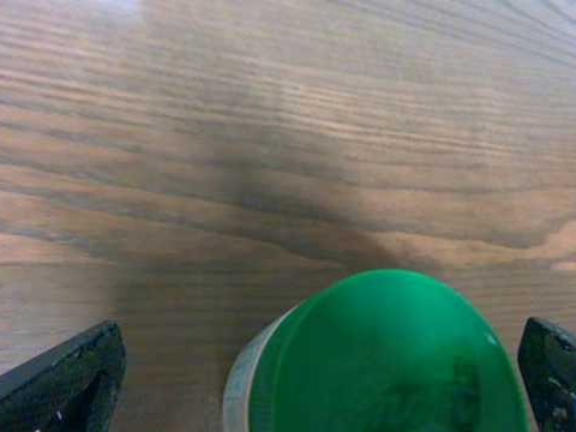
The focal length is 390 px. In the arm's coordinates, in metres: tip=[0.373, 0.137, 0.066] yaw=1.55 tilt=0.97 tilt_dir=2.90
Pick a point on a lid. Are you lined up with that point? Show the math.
Lid: at (384, 360)
Where the gripper would land if lowered vertically: (314, 357)
Error right in the picture ~ 0.011 m
Error up in the picture ~ -0.003 m
Picture right, in the arm's axes = (cos(yaw), sin(yaw)) = (cos(1.55), sin(1.55)) = (0.021, 1.000)
Picture up, in the arm's axes = (-sin(yaw), cos(yaw)) = (-1.000, 0.021)
Move = error right * picture right + error up * picture up = 0.011 * (0.021, 1.000) + (-0.003) * (-1.000, 0.021) = (0.003, 0.011) m
Target = tip + move = (0.373, 0.137) + (0.003, 0.011) = (0.376, 0.148) m
Distance to move = sqrt(0.003**2 + 0.011**2) = 0.011 m
Lined up (within 0.02 m)? 0.011 < 0.02, so yes
